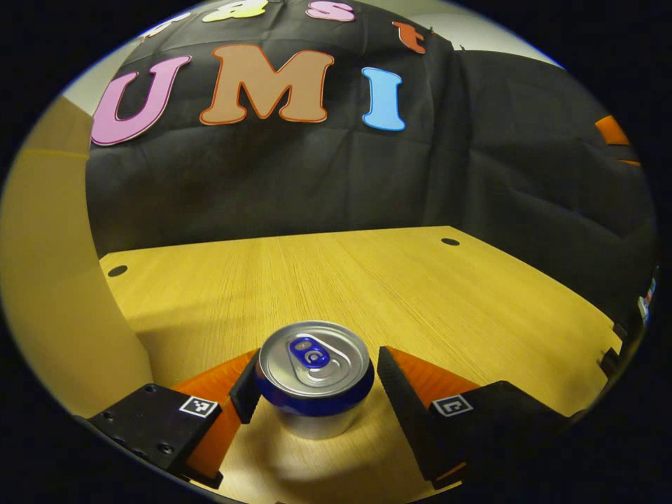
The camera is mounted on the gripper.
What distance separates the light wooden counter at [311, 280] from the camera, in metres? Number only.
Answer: 0.363
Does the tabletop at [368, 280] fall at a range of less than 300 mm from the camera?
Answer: No.
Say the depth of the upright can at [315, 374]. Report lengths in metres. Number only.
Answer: 0.101
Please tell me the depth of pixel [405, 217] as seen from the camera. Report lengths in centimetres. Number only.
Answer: 69.5
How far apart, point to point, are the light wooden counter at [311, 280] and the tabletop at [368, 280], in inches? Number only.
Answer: 3.8
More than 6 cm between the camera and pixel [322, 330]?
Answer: Yes.
